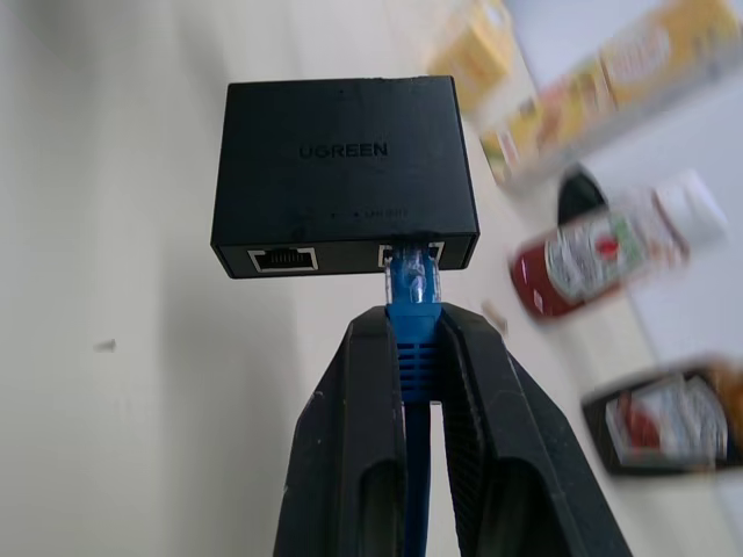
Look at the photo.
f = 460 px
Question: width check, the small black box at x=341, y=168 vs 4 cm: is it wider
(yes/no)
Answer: yes

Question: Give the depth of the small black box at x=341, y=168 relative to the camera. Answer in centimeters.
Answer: 10.6 cm

